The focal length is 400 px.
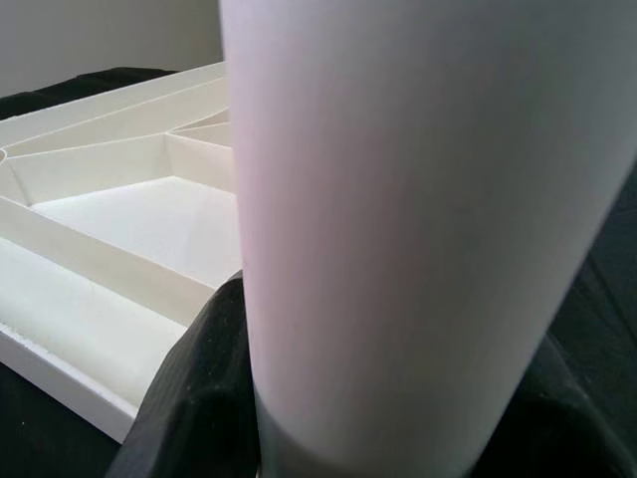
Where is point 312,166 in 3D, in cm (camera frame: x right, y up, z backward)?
(-0.1, 0.8, -5.1)

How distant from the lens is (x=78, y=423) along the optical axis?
139 millimetres

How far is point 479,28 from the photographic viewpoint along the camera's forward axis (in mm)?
39

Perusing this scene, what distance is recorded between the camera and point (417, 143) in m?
0.045

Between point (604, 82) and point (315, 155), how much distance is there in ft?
0.104

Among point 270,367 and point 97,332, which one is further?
point 97,332

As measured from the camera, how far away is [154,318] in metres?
0.168

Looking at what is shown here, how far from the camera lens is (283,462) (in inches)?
2.39

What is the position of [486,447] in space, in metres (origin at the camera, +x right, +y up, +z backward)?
(0.025, -0.032, -0.060)

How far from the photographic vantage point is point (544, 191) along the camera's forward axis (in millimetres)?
47

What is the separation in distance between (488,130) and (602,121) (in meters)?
0.013

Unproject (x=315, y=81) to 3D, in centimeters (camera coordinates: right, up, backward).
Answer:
(0.0, 1.7, -4.7)

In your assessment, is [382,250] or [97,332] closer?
[382,250]

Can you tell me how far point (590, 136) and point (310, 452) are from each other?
0.177ft

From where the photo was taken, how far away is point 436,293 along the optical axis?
53 millimetres

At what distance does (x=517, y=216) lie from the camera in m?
0.048

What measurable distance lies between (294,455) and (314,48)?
0.055 m

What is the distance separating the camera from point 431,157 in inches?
1.80

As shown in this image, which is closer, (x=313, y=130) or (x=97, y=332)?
(x=313, y=130)

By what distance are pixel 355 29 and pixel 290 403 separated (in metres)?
0.048

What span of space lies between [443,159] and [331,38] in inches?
0.71
